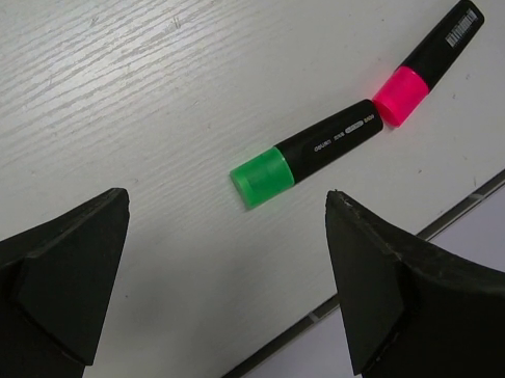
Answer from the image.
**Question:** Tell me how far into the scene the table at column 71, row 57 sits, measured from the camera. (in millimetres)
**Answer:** approximately 235 millimetres

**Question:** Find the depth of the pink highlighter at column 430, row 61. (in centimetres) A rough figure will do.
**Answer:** approximately 27 centimetres

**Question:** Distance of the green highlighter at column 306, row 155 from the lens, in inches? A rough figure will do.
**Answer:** approximately 10 inches

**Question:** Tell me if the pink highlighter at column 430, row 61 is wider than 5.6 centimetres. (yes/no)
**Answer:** no

